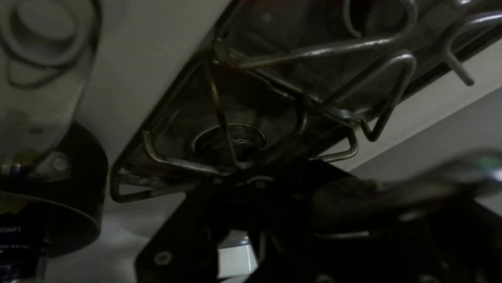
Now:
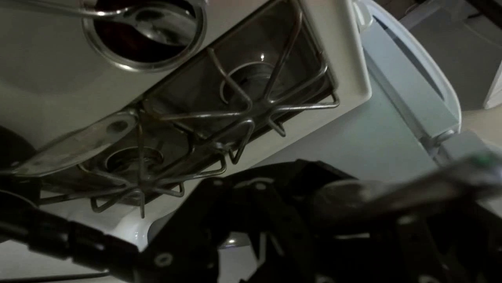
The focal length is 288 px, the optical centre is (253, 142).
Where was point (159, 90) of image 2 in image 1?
[236, 17]
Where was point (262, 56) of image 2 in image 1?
out of view
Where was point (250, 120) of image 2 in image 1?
[407, 55]
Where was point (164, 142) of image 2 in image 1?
[262, 113]
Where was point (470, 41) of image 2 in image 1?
out of view
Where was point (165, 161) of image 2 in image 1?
[268, 143]
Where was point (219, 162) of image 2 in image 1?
[345, 140]
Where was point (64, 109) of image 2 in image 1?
[108, 70]
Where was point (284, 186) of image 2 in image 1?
on the gripper
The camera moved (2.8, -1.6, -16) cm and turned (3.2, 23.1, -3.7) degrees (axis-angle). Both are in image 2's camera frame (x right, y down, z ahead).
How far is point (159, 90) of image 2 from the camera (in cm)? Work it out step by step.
Same point in image 1: (236, 17)
Lens distortion: small
Without the rotation = (236, 17) rotated by (-3.2, -23.1, 3.7) degrees = (120, 19)
Shift in y = 19 − 90 = -71 px
Pixels from centre = 19 − 142 = -123 px
Depth = (focal length × move down − pixels from centre × move ahead) ÷ shift = (288 × (-1.6) − (-123) × (-16)) ÷ (-71) = (-460.8 − 1968) ÷ (-71) = -2428.8 ÷ (-71) = 34.2 cm
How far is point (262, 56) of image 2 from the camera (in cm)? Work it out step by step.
Same point in image 1: out of view, so can't triangulate
Depth ≈ 37.1 cm
